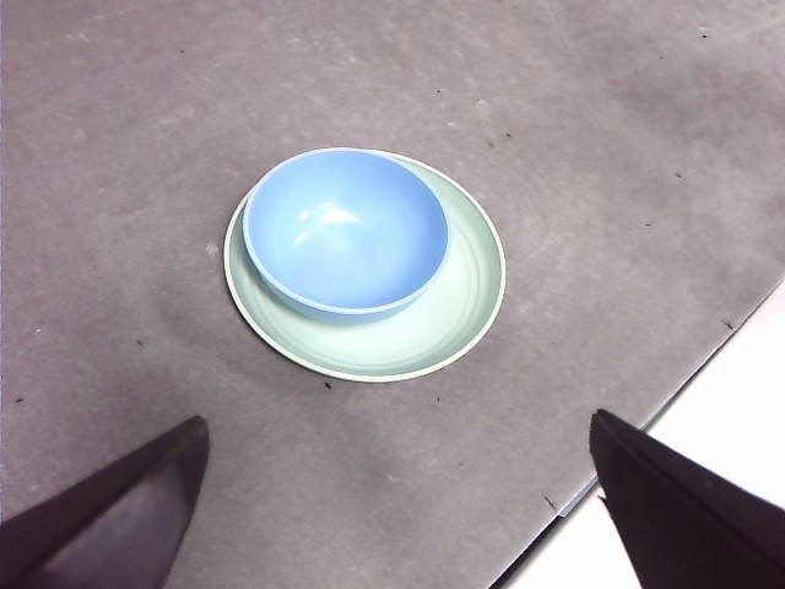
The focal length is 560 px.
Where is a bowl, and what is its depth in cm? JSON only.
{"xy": [347, 232], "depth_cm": 42.4}
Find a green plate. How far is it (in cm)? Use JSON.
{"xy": [415, 342], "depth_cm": 39.4}
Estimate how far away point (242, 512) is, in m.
0.320
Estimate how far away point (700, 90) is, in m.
0.608
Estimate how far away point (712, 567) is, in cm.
8.2
